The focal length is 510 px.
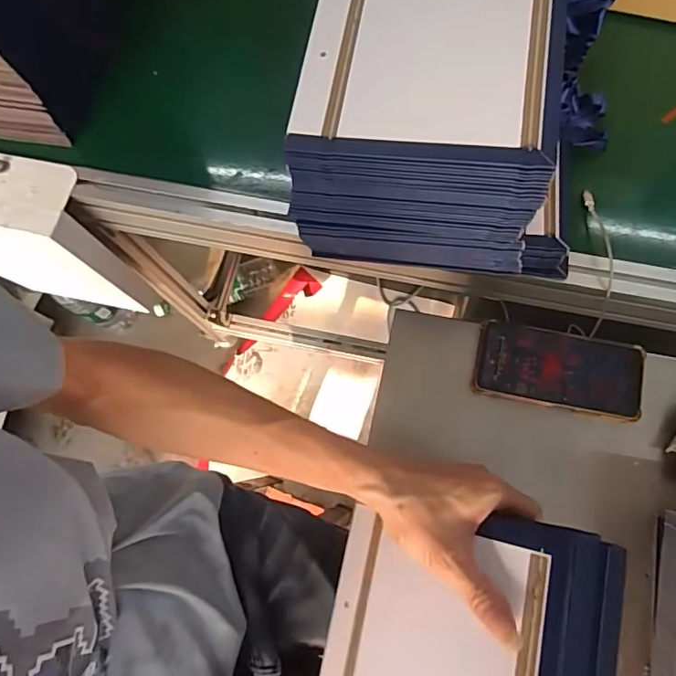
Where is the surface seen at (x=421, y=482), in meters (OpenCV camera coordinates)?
(0.060, 0.103, 0.356)

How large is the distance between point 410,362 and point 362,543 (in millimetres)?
185

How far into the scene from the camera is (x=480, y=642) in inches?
24.35

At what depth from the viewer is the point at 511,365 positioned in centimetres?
50.7

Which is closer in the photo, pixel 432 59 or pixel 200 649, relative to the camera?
pixel 200 649

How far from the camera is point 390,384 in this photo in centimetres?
53.1

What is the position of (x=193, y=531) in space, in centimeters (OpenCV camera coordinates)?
(-13.1, 18.0, 49.0)

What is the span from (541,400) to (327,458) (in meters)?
0.25

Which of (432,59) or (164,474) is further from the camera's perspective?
(432,59)

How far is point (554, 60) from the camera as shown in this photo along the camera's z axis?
47.0cm

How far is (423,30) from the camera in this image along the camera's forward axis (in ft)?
2.05

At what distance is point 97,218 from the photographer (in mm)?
714

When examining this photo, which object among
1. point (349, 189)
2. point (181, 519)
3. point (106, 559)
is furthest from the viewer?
point (181, 519)

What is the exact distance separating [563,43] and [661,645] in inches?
21.16

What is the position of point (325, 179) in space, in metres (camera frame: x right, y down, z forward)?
(-0.008, -0.130, 0.431)

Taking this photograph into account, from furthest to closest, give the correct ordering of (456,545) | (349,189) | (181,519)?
(181,519)
(349,189)
(456,545)

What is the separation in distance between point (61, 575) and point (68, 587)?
1.0 cm

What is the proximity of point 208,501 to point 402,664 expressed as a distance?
0.33 meters

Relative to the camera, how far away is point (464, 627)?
64.1 cm

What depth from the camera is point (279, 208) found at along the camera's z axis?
630 millimetres

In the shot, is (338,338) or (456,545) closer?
(456,545)

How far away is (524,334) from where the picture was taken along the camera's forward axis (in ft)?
1.69

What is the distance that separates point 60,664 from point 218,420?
0.16 meters
